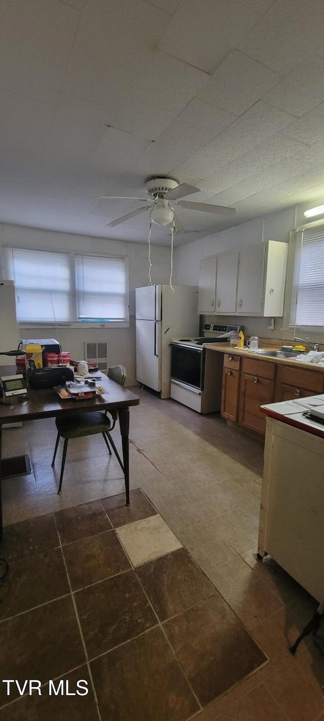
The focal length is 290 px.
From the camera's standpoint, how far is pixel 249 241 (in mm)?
3717

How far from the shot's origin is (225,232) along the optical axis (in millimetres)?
4102

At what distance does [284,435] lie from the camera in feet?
4.44

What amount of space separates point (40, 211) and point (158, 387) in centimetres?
269

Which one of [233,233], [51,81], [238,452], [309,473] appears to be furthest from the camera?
[233,233]

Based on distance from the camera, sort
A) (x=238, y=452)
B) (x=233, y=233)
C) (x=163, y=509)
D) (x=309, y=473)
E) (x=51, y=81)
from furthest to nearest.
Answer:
(x=233, y=233) > (x=238, y=452) > (x=163, y=509) > (x=51, y=81) > (x=309, y=473)

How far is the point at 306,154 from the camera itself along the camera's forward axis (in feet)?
6.81

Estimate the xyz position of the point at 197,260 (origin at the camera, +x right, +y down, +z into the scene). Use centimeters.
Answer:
(57, -162, 476)

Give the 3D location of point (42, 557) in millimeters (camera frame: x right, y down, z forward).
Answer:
(-641, 1057, 1582)

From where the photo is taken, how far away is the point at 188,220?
12.0ft

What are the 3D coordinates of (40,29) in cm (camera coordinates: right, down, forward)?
(-50, -136, 121)

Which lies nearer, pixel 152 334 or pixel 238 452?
pixel 238 452

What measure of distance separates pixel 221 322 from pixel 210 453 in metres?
2.11

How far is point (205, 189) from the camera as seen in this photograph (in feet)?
9.12

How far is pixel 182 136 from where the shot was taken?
6.26ft

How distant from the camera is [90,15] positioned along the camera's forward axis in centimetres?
115

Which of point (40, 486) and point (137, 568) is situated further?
point (40, 486)

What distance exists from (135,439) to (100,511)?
42.3 inches

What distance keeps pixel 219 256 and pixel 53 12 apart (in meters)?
2.88

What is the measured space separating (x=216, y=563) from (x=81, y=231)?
4.27 metres

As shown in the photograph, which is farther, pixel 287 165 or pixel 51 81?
pixel 287 165

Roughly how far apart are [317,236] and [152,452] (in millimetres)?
2623

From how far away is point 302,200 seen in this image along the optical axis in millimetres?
2947
